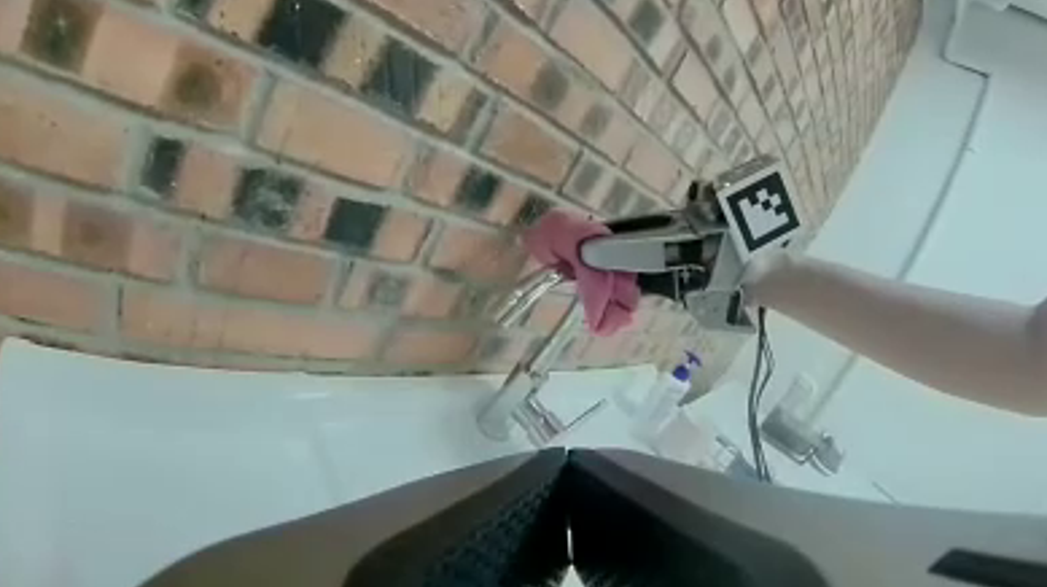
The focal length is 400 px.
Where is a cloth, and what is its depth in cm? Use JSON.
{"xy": [612, 294], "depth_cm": 36.2}
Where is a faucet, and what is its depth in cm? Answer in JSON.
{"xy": [515, 402], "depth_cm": 47.4}
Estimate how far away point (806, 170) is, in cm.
101.6
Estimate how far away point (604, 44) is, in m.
0.380
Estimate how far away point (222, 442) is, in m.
0.252
